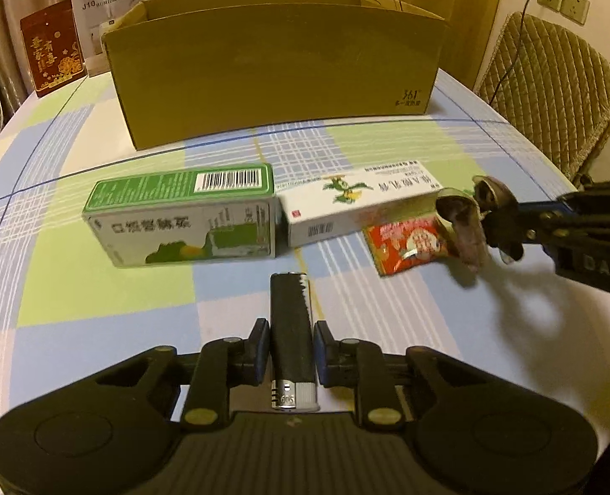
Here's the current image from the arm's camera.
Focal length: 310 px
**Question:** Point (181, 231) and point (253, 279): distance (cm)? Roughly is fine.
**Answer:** Roughly 5 cm

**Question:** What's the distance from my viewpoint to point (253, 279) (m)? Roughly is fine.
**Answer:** Roughly 0.20 m

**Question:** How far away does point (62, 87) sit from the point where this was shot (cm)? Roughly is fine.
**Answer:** Roughly 40 cm

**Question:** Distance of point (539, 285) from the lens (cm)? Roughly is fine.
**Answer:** Roughly 20 cm

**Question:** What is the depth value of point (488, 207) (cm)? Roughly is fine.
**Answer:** Roughly 16 cm

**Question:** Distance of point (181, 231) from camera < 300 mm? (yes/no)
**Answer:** Yes

